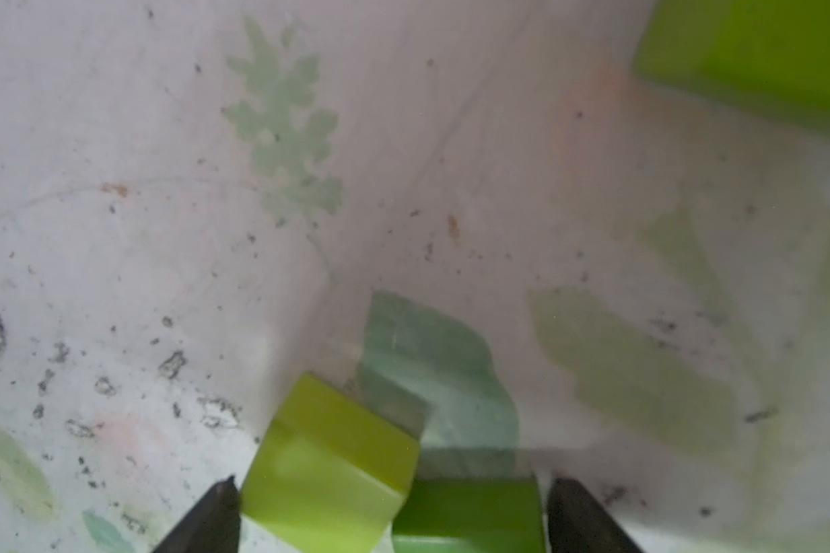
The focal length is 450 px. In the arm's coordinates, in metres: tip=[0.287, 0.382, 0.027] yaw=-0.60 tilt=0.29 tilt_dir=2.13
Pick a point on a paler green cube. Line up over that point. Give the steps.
Paler green cube: pixel (330, 486)
Spot straight below the gripper: (389, 507)
Error right in the picture ≈ -0.012 m
Error up in the picture ≈ 0.007 m
Picture right, in the arm's axes = (cos(yaw), sin(yaw)) = (cos(-0.60), sin(-0.60)) = (0.825, -0.565)
Picture up, in the arm's axes = (-sin(yaw), cos(yaw)) = (0.565, 0.825)
Move = error right × picture right + error up × picture up = -0.012 × (0.825, -0.565) + 0.007 × (0.565, 0.825) = (-0.006, 0.013) m
Target = tip + move = (0.287, 0.382) + (-0.006, 0.013) = (0.281, 0.395) m
Length of the move = √((-0.006)² + 0.013²) = 0.014 m
Lined up before moving (within 0.02 m)? 0.014 < 0.02, so yes
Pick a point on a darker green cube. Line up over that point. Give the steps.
Darker green cube: pixel (472, 548)
Spot straight below the gripper: (389, 507)
Error right in the picture ≈ 0.018 m
Error up in the picture ≈ -0.001 m
Picture right, in the arm's axes = (cos(yaw), sin(yaw)) = (cos(-0.60), sin(-0.60)) = (0.825, -0.565)
Picture up, in the arm's axes = (-sin(yaw), cos(yaw)) = (0.565, 0.825)
Move = error right × picture right + error up × picture up = 0.018 × (0.825, -0.565) + (-0.001) × (0.565, 0.825) = (0.014, -0.011) m
Target = tip + move = (0.287, 0.382) + (0.014, -0.011) = (0.301, 0.371) m
Length of the move = √(0.014² + (-0.011)²) = 0.018 m
Lined up before moving (within 0.02 m)? 0.018 < 0.02, so yes
